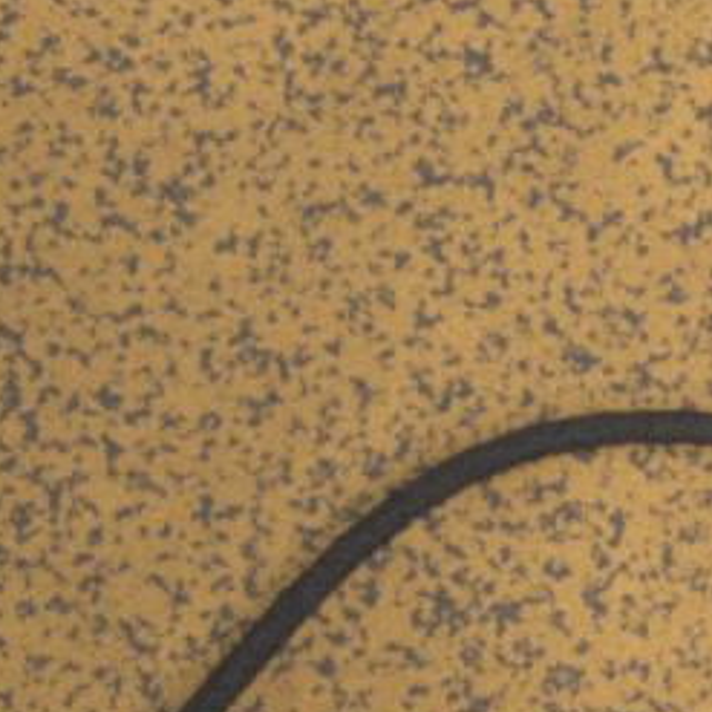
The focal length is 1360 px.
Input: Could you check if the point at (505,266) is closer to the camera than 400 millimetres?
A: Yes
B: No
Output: A
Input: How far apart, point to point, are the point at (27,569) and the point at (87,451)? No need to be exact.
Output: 17 millimetres
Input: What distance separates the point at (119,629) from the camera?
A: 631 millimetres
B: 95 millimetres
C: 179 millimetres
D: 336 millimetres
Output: C
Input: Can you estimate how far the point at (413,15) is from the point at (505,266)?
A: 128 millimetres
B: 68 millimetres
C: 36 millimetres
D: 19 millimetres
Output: C
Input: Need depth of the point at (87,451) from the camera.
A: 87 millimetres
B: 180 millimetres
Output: B
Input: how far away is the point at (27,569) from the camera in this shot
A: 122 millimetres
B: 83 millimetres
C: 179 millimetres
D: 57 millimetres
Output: C
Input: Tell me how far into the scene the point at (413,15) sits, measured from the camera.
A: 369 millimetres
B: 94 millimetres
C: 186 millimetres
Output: C
